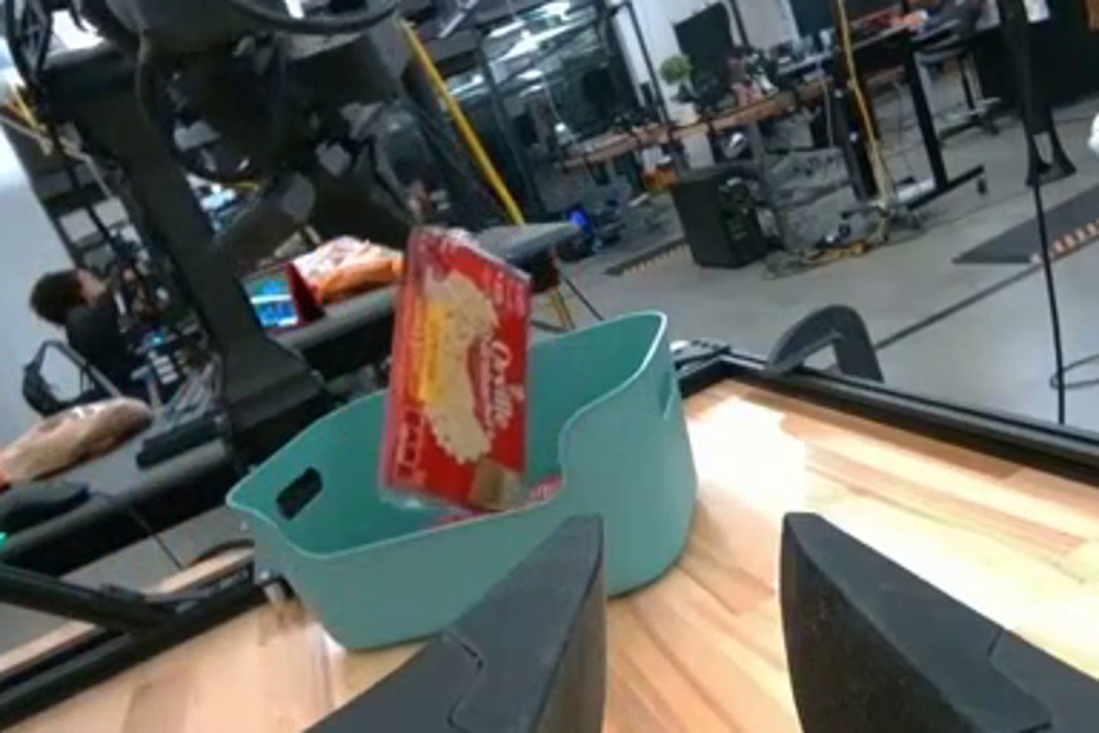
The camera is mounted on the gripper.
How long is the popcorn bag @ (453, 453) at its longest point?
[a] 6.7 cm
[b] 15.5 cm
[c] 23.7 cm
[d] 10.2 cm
[b] 15.5 cm
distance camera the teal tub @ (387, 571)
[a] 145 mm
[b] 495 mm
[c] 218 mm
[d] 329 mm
[b] 495 mm
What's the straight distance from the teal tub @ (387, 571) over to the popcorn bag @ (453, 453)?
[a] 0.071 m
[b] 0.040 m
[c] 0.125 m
[a] 0.071 m
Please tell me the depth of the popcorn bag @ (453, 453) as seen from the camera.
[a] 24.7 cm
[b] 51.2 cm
[b] 51.2 cm
